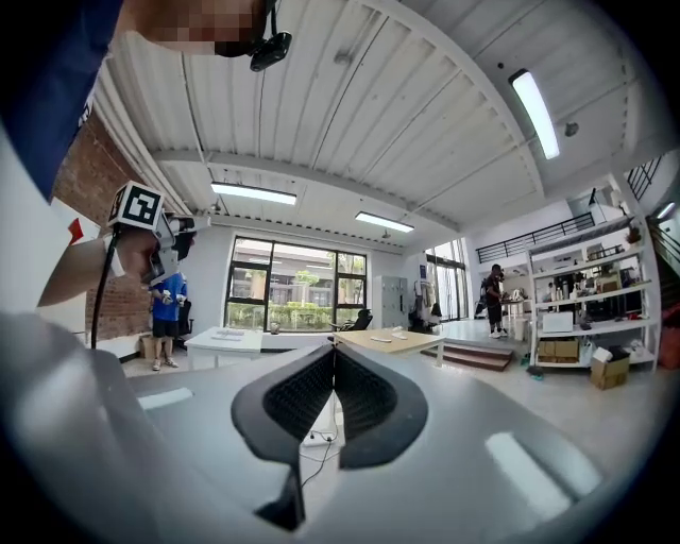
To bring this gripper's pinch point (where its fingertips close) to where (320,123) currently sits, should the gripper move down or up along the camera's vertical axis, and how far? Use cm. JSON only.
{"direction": "up", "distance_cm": 137.6}

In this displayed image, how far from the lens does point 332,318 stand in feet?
12.045

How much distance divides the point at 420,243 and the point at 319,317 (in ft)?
10.400

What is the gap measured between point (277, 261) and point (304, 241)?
750 mm

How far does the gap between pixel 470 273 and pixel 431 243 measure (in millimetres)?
2363

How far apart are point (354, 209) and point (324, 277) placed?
179.1 cm

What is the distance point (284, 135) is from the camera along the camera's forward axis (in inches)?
51.42

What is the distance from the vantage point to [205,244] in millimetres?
2605

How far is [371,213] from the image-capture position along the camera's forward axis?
2780mm

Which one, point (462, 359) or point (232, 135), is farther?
point (462, 359)

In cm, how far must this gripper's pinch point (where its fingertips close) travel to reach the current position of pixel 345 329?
278.6

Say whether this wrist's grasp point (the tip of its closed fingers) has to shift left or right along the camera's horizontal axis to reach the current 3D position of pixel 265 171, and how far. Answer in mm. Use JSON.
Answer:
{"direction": "left", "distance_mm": 843}

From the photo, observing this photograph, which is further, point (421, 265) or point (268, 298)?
point (421, 265)

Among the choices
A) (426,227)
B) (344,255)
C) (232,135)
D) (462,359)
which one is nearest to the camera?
(232,135)

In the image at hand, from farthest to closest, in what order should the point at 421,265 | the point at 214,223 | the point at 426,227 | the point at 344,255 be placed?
the point at 421,265 > the point at 344,255 > the point at 426,227 > the point at 214,223

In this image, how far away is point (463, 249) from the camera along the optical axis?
15.603 feet

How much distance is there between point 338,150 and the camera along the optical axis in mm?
1522

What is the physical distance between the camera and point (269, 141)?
1.361 m

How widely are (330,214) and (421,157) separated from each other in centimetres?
177.6

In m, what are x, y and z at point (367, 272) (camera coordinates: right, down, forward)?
(0.726, 0.207, 4.152)

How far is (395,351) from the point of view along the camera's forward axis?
44.63 inches

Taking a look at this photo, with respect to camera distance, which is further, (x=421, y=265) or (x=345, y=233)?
(x=421, y=265)

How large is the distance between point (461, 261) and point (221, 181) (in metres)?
6.549

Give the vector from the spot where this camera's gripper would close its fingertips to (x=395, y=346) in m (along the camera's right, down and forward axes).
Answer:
(0.489, 0.653, 1.131)

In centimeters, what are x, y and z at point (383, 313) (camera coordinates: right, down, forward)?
(97.2, 110.4, 341.0)

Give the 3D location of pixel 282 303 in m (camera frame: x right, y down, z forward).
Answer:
(-1.251, 0.844, 3.309)

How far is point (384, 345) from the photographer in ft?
4.236
